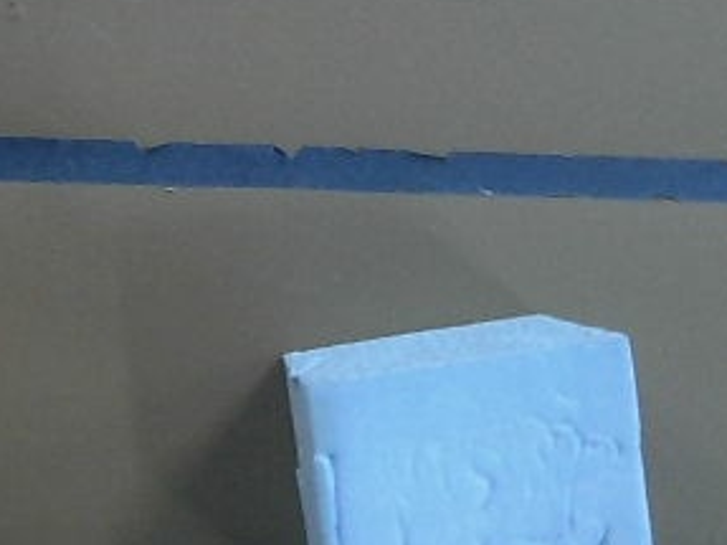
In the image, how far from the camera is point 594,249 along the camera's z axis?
0.268 metres

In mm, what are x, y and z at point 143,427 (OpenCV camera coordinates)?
(-48, 34, 258)

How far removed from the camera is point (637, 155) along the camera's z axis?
0.268 m

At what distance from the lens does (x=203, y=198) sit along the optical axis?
10.11 inches

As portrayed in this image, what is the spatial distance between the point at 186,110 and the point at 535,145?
0.078 metres

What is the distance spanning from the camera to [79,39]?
251 mm

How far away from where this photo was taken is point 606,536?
208mm

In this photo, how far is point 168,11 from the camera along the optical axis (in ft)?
0.831

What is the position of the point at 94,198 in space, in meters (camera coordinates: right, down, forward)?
(-0.058, -0.016, 0.254)

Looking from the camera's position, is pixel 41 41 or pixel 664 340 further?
pixel 664 340

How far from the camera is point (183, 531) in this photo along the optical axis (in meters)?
0.260

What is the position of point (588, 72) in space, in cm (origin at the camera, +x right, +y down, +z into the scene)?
(5.1, -4.5, 26.6)

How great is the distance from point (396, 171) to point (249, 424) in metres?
0.065

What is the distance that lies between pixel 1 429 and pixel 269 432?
0.058m

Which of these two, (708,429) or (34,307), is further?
(708,429)

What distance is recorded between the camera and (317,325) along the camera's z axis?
0.261m

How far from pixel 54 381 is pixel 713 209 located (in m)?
0.152

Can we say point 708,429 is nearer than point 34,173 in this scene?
No

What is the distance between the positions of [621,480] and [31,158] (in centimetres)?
13.8

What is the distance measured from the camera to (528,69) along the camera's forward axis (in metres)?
0.264

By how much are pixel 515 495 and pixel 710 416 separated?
3.40 inches
